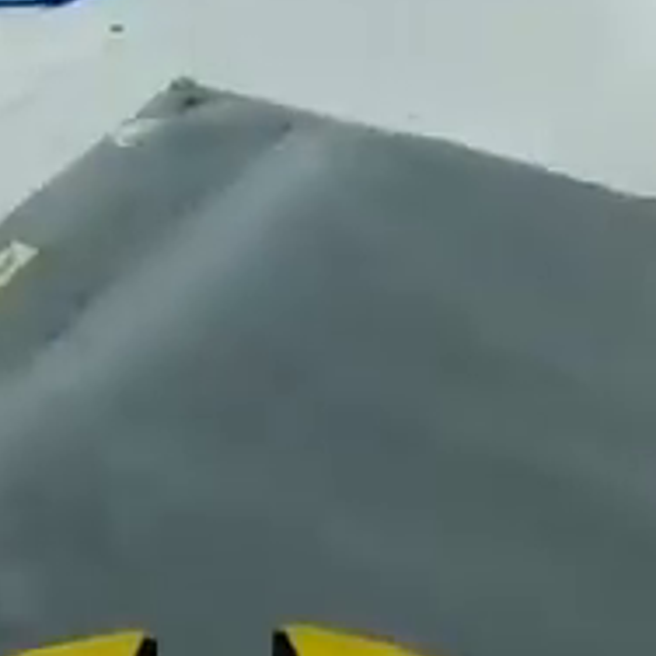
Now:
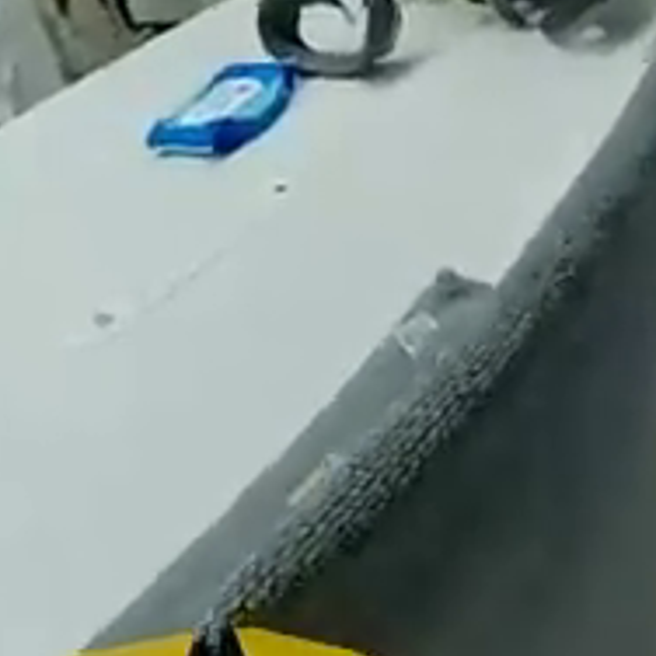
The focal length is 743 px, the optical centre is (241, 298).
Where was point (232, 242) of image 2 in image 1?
[56, 75]
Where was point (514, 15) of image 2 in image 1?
out of view
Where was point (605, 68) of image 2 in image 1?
out of view
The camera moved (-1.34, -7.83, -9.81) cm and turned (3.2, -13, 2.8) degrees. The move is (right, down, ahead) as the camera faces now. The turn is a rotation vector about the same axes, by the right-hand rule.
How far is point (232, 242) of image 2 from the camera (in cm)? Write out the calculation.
In image 1: (56, 75)
Lens distortion: too large to triangulate
Estimated depth ≈ 62.2 cm
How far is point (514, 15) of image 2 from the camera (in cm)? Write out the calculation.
In image 1: out of view, so can't triangulate
Estimated depth ≈ 82.3 cm
